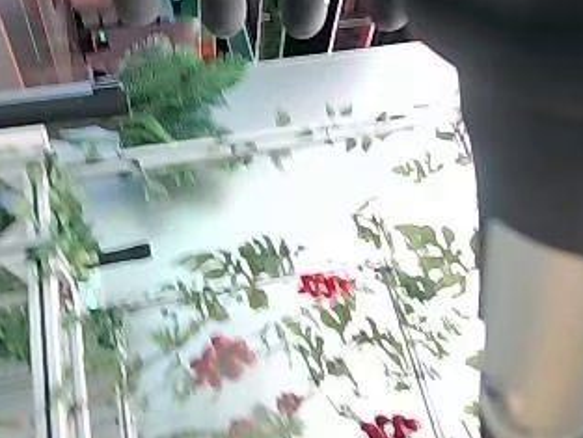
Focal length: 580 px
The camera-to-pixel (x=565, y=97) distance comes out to 0.07 m.
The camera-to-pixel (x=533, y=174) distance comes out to 0.08 m.
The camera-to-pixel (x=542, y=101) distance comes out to 0.07 m.
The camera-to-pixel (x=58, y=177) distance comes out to 0.94 m.
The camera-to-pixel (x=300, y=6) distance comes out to 0.21 m.
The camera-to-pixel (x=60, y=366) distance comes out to 0.81 m.
